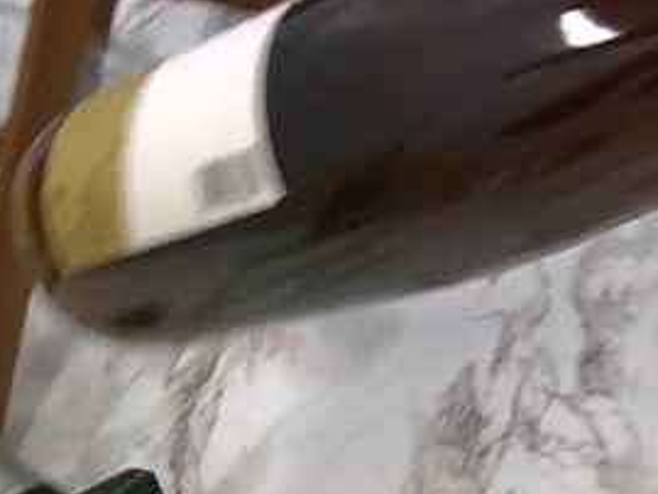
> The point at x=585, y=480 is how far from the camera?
Depth: 37.2cm.
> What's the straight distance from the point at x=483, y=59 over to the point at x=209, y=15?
Best guess: 45.8cm.
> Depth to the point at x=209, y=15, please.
Its depth is about 64.7cm.
